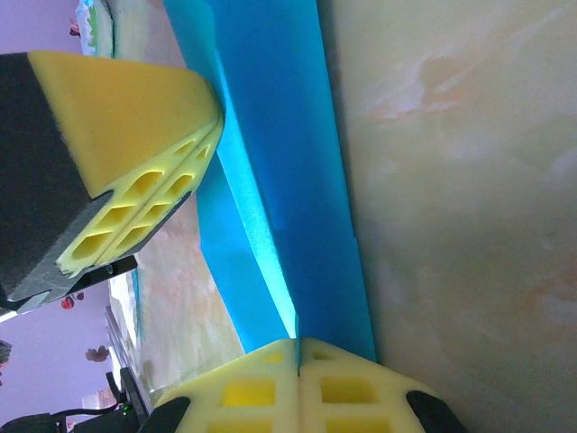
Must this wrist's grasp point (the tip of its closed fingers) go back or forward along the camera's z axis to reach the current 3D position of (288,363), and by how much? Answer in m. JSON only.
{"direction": "back", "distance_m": 0.017}

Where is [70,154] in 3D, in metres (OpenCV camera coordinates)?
(-0.049, -0.014, 0.077)

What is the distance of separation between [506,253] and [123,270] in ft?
0.464

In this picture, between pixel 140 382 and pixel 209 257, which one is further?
pixel 140 382

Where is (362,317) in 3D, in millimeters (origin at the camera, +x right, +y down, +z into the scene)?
(16, 23, 80)

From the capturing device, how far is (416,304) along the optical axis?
71mm

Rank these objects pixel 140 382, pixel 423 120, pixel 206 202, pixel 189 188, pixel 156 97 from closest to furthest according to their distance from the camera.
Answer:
pixel 423 120 → pixel 156 97 → pixel 189 188 → pixel 206 202 → pixel 140 382

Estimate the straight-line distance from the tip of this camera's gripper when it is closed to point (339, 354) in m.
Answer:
0.018

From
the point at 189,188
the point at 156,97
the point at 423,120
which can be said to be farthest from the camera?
the point at 189,188

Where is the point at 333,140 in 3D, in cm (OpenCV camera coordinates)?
(1.0, -1.8, 8.0)

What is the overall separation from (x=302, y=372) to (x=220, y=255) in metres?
0.079

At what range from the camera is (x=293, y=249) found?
0.082m

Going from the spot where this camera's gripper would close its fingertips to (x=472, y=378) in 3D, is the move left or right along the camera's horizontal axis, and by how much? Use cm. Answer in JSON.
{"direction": "right", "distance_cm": 3.1}

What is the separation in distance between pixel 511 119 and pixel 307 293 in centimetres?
5.3

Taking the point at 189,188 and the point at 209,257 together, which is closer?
the point at 189,188

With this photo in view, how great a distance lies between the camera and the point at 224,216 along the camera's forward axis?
13.2 cm

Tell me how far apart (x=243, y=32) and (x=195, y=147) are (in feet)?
0.106

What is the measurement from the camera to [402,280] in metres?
0.074

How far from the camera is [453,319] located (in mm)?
65

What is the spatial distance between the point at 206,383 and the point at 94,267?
0.210ft

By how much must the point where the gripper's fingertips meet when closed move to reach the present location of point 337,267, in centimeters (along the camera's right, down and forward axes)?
(0.9, -2.5, -1.3)

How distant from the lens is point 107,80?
3.21 inches

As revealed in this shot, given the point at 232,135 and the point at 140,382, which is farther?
the point at 140,382

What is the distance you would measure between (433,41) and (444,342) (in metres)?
0.056

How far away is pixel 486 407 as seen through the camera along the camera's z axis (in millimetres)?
61

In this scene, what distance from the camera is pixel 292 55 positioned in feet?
0.261

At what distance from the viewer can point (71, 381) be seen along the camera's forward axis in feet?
2.079
